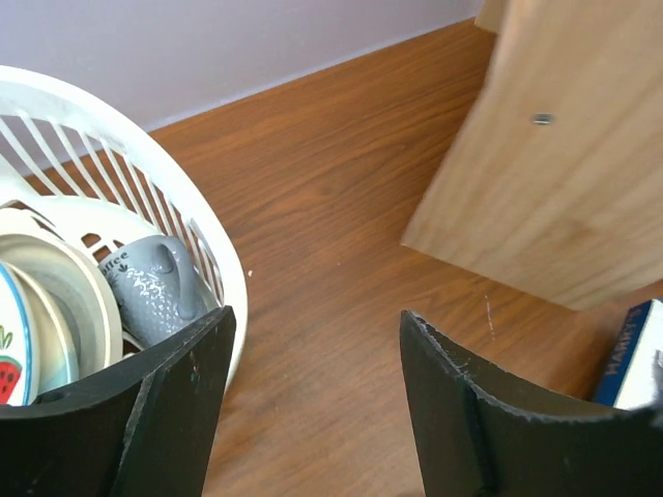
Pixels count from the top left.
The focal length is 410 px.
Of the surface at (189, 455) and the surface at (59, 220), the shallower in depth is the surface at (189, 455).
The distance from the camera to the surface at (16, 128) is 312 millimeters.
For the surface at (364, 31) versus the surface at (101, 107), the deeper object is the surface at (364, 31).
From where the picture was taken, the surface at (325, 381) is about 362 millimeters away.
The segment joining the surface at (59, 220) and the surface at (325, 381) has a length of 276 millimeters.
